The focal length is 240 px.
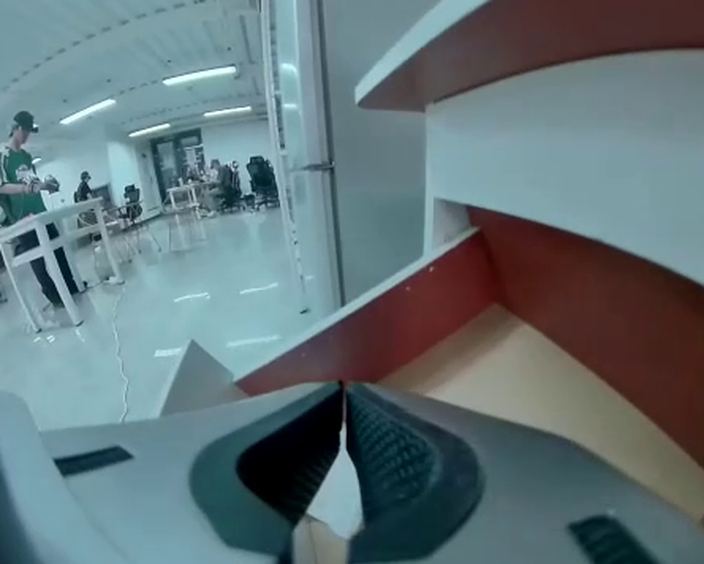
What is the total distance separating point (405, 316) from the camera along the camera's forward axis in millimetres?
218

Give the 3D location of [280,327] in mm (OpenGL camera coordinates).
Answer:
(-370, -238, -1213)

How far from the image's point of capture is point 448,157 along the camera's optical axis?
16.0cm

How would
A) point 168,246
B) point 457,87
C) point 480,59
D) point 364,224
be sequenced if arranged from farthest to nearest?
point 168,246 > point 364,224 > point 457,87 > point 480,59

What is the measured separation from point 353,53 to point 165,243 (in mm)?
3381

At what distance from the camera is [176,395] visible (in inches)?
5.58

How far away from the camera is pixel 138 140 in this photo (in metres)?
2.922

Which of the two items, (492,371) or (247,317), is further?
(247,317)

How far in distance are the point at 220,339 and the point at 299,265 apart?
583 mm

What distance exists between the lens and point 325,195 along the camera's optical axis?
1.586 feet

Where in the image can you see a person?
(18, 198)

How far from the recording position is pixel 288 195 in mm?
961

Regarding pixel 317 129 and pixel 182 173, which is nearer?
pixel 317 129

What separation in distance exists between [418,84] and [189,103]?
4.835 m

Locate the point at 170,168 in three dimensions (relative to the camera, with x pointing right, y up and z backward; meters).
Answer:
(-3.198, 1.950, -3.321)

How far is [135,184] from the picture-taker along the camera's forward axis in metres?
3.229

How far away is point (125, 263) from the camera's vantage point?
2161 millimetres

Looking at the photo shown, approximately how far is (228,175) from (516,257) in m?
4.067
